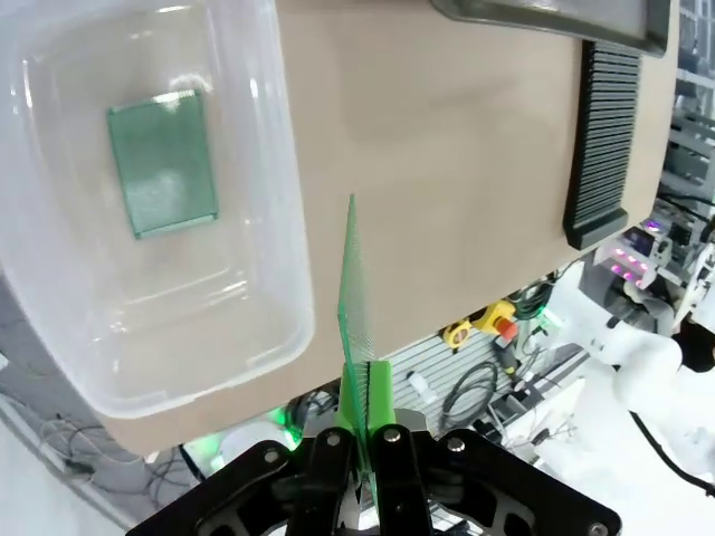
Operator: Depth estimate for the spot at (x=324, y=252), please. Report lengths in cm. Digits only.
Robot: 44
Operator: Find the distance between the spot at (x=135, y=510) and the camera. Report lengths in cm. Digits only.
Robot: 173
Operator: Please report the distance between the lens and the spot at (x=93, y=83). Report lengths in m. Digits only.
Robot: 0.24
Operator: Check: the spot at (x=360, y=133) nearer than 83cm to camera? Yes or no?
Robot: Yes.
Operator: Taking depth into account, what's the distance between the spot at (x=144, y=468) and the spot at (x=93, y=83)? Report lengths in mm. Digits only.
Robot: 1950
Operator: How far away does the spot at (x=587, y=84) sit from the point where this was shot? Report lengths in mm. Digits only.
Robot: 490
